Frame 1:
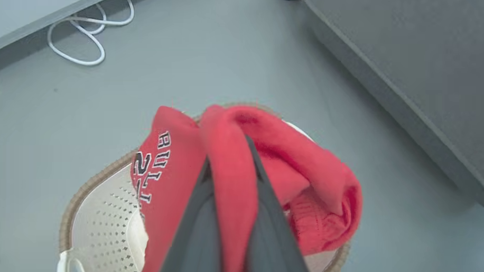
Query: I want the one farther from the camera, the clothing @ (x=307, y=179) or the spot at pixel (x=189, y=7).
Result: spot at pixel (x=189, y=7)
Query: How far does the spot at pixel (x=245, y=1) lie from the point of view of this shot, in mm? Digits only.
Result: 610
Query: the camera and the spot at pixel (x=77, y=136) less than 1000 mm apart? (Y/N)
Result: Y
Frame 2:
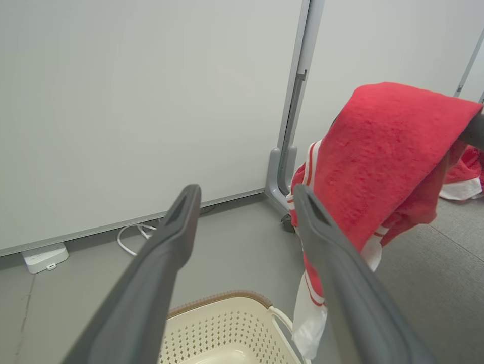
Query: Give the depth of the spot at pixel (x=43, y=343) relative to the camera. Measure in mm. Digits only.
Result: 514
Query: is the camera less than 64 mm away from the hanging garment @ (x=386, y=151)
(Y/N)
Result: N
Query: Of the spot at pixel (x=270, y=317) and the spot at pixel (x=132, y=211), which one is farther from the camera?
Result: spot at pixel (x=132, y=211)
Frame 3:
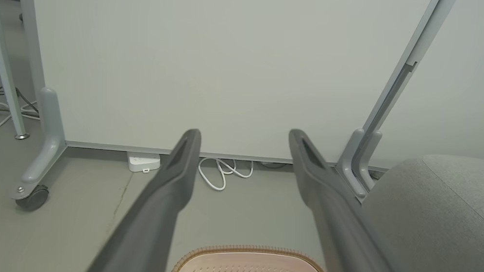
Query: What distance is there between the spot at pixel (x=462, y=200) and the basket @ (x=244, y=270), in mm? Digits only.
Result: 450
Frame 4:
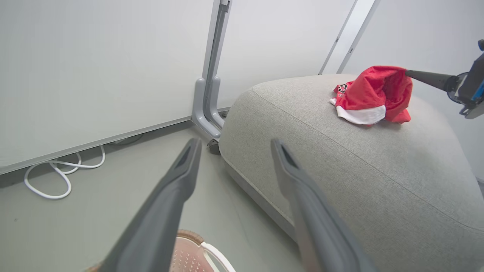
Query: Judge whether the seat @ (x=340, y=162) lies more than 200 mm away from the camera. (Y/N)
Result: Y
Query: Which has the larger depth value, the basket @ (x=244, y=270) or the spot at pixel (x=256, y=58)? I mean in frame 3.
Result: spot at pixel (x=256, y=58)
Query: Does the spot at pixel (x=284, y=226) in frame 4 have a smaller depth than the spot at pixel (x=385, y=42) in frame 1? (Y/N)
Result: N
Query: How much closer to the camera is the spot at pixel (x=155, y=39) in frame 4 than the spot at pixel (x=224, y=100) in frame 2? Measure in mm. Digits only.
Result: 182
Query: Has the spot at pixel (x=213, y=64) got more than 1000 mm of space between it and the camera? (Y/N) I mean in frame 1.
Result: N
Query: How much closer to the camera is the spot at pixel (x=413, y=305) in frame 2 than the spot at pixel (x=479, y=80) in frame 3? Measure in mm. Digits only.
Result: 351
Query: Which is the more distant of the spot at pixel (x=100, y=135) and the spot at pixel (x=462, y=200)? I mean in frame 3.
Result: spot at pixel (x=100, y=135)
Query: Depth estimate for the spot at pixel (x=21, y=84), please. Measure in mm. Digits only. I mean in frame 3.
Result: 921
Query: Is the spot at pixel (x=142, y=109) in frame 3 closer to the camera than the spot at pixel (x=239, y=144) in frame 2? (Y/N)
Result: Y
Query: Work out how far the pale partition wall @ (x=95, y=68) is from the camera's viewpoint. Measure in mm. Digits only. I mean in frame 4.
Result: 436
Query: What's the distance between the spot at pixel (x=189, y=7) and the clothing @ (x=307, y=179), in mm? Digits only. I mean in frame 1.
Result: 597
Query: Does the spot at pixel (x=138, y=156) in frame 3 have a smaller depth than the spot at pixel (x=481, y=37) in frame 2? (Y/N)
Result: Y
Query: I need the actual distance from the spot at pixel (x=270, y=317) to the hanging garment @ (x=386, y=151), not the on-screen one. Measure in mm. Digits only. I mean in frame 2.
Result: 390
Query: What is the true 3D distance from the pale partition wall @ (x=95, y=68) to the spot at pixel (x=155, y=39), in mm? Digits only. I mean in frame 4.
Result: 170
